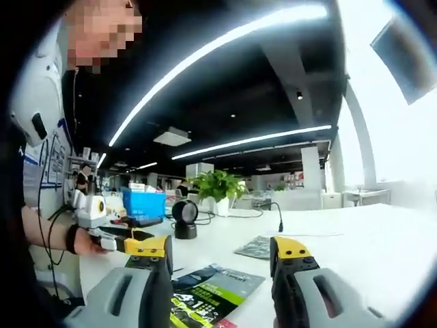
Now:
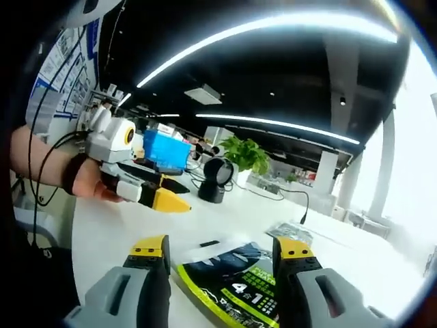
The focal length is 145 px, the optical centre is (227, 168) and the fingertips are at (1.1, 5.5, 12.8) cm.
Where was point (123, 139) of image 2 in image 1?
[97, 209]
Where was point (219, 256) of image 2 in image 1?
[179, 278]
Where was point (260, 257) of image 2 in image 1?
[214, 275]
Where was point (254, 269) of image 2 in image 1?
[205, 285]
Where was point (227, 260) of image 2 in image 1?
[185, 281]
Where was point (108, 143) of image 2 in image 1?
[87, 215]
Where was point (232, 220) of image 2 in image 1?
[200, 250]
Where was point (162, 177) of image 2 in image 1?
[132, 230]
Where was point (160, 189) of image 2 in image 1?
[127, 239]
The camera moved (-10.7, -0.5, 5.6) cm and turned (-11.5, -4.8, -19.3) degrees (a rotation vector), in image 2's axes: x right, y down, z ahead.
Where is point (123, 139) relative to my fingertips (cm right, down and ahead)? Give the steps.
In image 1: (97, 209)
Lens distortion: too large to triangulate
Estimated depth ≈ 16.8 cm
Right of the camera ≈ -15.0 cm
Down from the camera ≈ -4.3 cm
From the fingertips = (right, down, depth) - fingertips = (-15.0, -4.3, 16.8) - (1.1, 5.5, 12.8) = (-16.1, -9.8, 4.0) cm
Between the fingers? no
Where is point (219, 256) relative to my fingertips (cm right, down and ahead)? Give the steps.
In image 1: (179, 278)
Lens distortion: too large to triangulate
Estimated depth ≈ 16.6 cm
Right of the camera ≈ -1.0 cm
Down from the camera ≈ 11.6 cm
From the fingertips = (right, down, depth) - fingertips = (-1.0, 11.6, 16.6) - (1.1, 5.5, 12.8) = (-2.1, 6.1, 3.8) cm
Between the fingers? no
